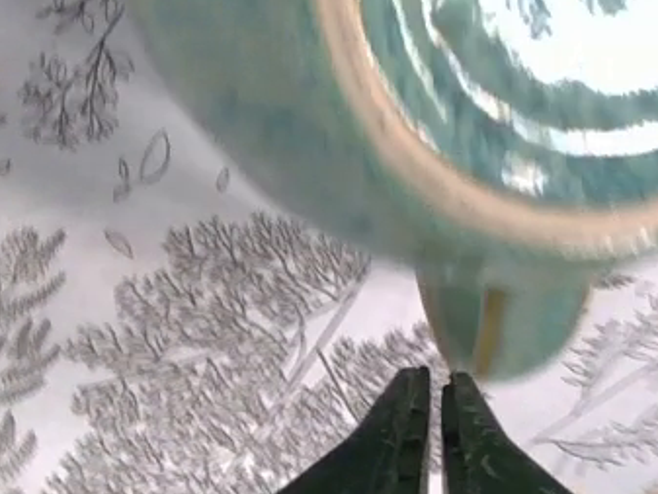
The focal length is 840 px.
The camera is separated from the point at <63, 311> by 189 mm.
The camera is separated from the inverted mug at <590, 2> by 86 mm.
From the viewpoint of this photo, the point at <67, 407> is 202 mm away.
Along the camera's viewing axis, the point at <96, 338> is 194 mm out.
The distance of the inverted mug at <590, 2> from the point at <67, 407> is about 158 mm.
